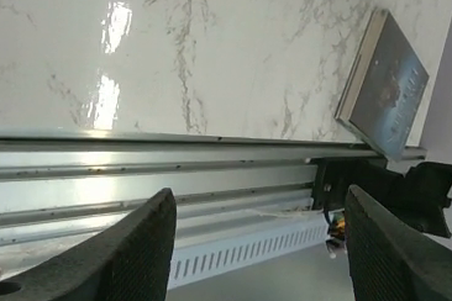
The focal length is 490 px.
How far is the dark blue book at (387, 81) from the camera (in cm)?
66.0
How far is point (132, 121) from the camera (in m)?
0.35
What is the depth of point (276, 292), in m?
0.58
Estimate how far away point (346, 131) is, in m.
0.63
